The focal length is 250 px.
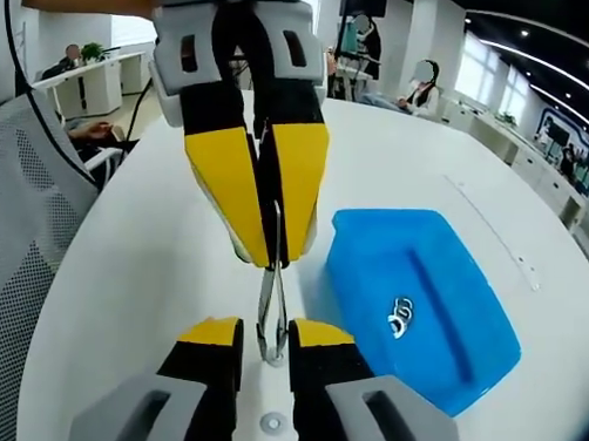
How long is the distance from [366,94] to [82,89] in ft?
11.538

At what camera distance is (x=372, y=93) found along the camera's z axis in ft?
6.844

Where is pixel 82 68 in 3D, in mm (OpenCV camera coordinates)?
(-2541, -1857, 1749)

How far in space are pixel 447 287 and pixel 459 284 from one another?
0.015 m

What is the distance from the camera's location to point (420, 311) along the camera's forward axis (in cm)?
19.0

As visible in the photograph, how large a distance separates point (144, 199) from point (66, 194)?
106 millimetres

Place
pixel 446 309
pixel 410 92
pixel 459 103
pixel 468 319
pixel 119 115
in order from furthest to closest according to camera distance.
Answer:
pixel 459 103
pixel 119 115
pixel 410 92
pixel 446 309
pixel 468 319

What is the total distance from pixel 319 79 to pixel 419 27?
15.136ft

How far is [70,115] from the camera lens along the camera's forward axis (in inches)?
85.72

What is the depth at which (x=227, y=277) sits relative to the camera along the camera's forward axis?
190 mm

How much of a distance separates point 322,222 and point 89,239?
241 millimetres

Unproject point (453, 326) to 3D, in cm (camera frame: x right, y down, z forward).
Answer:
(14.6, 9.6, 17.6)

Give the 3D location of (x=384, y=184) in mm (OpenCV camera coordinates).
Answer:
(134, -52, 350)

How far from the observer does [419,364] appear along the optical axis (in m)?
0.152

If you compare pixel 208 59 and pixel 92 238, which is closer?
pixel 208 59

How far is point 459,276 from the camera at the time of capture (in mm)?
184

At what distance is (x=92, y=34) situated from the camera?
86.28 inches

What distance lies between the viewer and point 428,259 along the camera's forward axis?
0.736 ft

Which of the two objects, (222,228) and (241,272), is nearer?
(241,272)

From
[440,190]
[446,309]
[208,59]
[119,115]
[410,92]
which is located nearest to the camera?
[208,59]

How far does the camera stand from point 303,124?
83 mm

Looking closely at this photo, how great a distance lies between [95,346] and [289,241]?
0.533 feet
